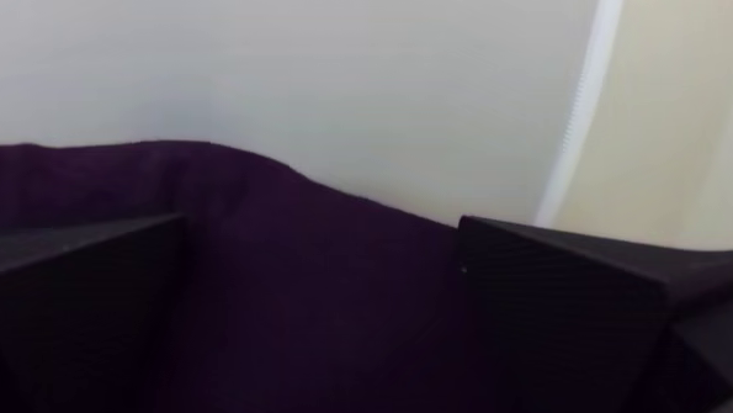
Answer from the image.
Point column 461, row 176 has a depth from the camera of 0.417 m.
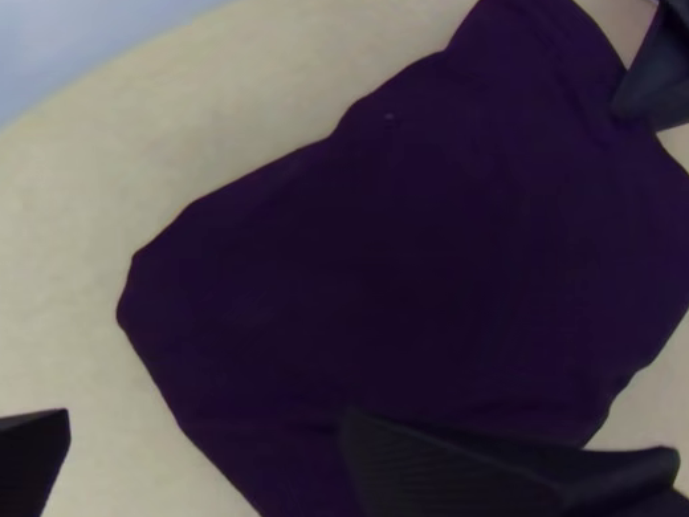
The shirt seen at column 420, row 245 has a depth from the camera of 0.230 m.
